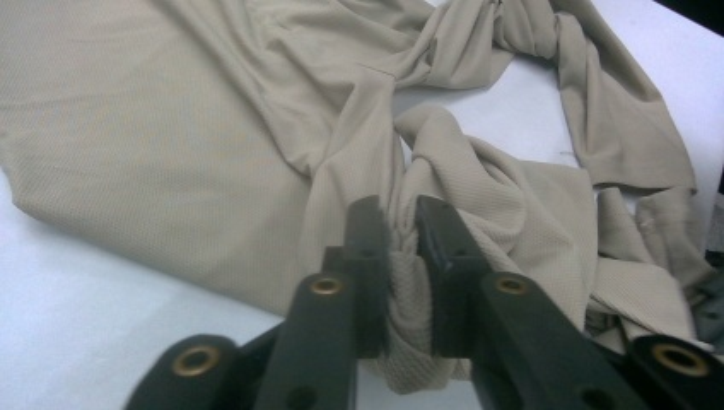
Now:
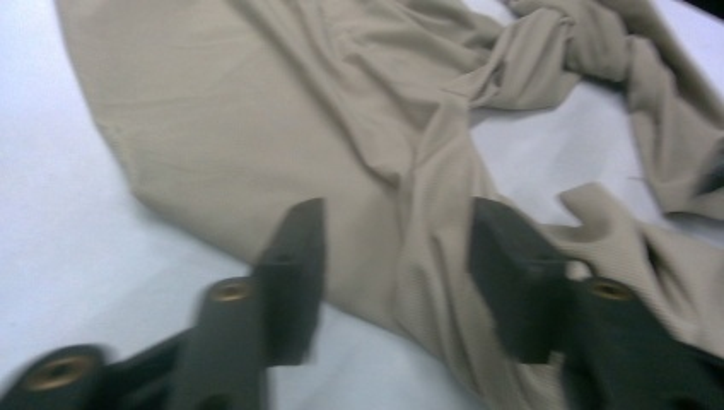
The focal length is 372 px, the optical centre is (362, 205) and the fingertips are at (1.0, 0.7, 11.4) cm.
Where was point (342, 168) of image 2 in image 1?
[262, 162]
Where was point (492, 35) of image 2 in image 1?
[422, 16]
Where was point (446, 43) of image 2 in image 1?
[375, 25]
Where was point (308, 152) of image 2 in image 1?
[225, 148]
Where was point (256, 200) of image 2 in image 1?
[167, 202]
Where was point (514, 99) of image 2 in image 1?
[447, 78]
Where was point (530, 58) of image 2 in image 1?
[460, 37]
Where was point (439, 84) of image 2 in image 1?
[367, 63]
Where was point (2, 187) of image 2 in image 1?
out of view
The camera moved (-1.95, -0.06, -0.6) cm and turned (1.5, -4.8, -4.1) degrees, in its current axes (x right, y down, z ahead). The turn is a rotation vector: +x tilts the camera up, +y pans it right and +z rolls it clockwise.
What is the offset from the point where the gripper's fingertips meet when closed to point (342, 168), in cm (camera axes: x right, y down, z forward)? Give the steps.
Match in image 1: (262, 162)
Lens distortion: small
Without the rotation = (262, 162) rotated by (-1.5, 4.8, 4.1) degrees = (298, 167)
Parallax in x = 298 - 342 = -44 px
Pixels from centre = 298 - 362 = -64 px
Depth = (focal length * move right - pixels from centre * move ahead) / parallax = (372 * (-1.95) - (-64) * (-0.6)) / (-44) = (-725.4 - 38.4) / (-44) = -763.8 / (-44) = 17.4 cm
Right of the camera = (x - centre x) * depth / focal length = (342 - 362) * 17.4 / 372 = -0.9 cm
Down from the camera = (y - centre y) * depth / focal length = (168 - 205) * 17.4 / 372 = -1.7 cm
Offset = (right, down, depth) - fingertips = (-0.9, -1.7, 17.4) - (1.0, 0.7, 11.4) = (-1.9, -2.4, 6.0) cm
Between the fingers? no
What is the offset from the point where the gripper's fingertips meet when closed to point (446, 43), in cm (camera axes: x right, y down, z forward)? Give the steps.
Match in image 1: (375, 25)
Lens distortion: small
Without the rotation = (375, 25) rotated by (-1.5, 4.8, 4.1) degrees = (418, 38)
Parallax in x = 418 - 446 = -28 px
Pixels from centre = 418 - 362 = 56 px
Depth = (focal length * move right - pixels from centre * move ahead) / parallax = (372 * (-1.95) - 56 * (-0.6)) / (-28) = (-725.4 - (-33.6)) / (-28) = -691.8 / (-28) = 24.7 cm
Right of the camera = (x - centre x) * depth / focal length = (446 - 362) * 24.7 / 372 = 5.6 cm
Down from the camera = (y - centre y) * depth / focal length = (43 - 205) * 24.7 / 372 = -10.8 cm
Offset = (right, down, depth) - fingertips = (5.6, -10.8, 24.7) - (1.0, 0.7, 11.4) = (4.6, -11.5, 13.3) cm
Between the fingers? no
